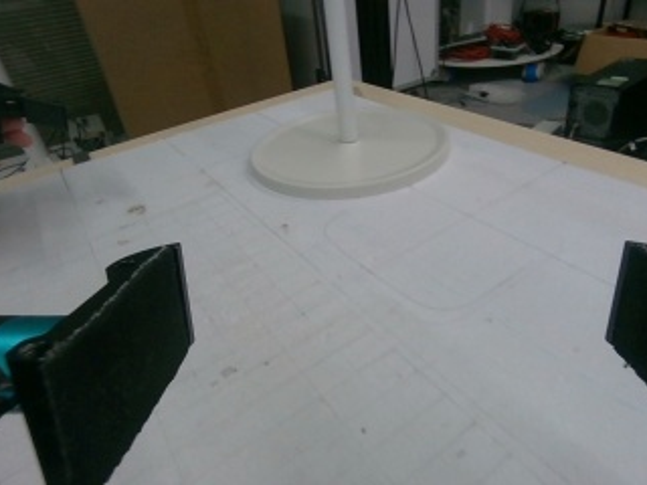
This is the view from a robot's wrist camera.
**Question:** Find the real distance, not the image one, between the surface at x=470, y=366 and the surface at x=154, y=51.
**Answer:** approx 185.3 centimeters

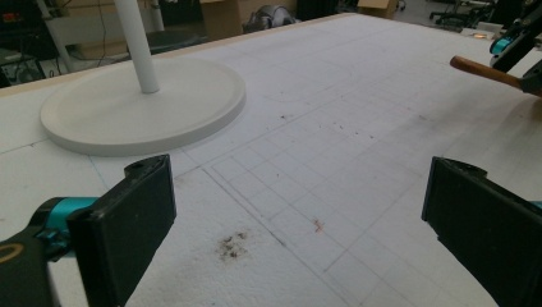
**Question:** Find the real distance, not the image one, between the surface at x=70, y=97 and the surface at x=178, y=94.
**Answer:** approx 11.4 centimeters

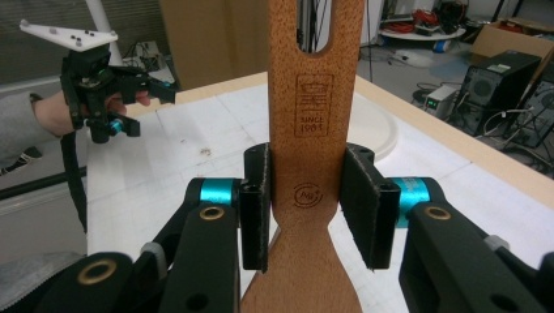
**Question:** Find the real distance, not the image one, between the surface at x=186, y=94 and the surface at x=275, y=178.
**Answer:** approx 60.3 centimeters

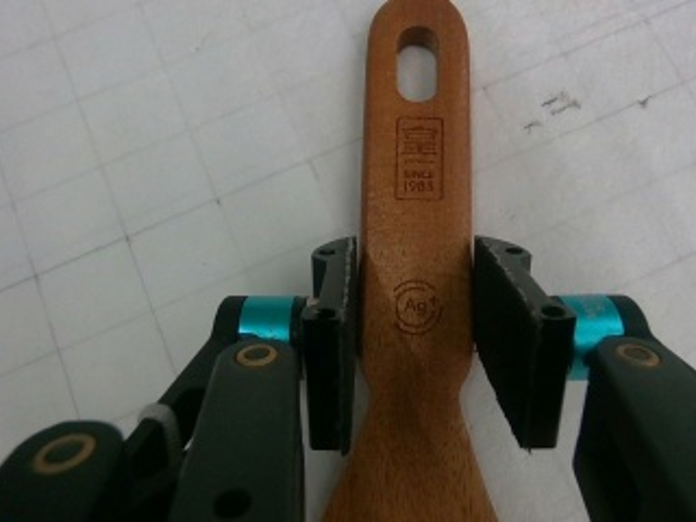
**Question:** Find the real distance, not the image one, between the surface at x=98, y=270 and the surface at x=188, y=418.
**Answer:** approx 6.3 centimeters

